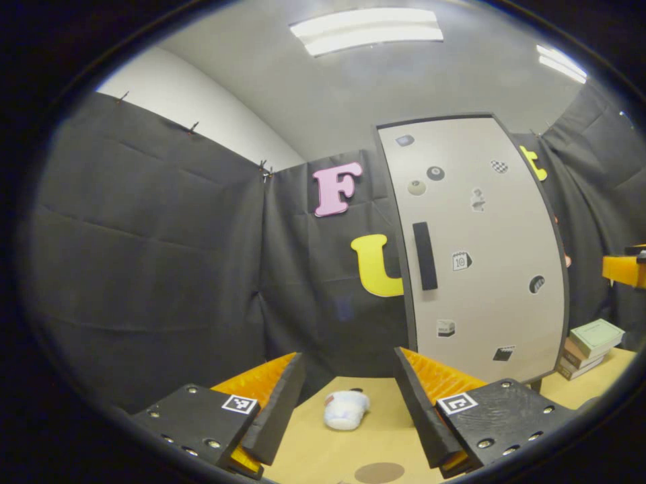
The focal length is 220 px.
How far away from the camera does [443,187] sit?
430mm

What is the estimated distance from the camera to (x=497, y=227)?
0.349 metres

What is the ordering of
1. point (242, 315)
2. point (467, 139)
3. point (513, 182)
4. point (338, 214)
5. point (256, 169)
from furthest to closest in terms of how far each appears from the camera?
point (256, 169) > point (338, 214) > point (242, 315) > point (467, 139) > point (513, 182)

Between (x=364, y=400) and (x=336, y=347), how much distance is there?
18.06 inches

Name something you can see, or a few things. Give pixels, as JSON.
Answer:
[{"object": "round coaster", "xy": [379, 472]}]

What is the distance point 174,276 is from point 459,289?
96.6 centimetres

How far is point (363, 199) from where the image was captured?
110.0 cm

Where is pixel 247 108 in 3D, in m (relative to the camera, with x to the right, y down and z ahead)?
(-0.906, -1.680, 1.872)

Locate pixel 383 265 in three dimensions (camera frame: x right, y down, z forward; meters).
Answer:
(0.270, 0.119, 0.936)

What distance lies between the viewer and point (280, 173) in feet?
4.540

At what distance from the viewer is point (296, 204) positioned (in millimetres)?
1242

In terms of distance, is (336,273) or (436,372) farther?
(336,273)

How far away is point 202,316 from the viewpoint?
779mm

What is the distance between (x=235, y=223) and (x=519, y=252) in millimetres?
1195

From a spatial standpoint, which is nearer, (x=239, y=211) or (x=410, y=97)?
(x=239, y=211)

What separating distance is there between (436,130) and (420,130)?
47 mm

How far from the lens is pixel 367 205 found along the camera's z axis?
3.550ft

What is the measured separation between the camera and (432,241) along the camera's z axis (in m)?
0.412
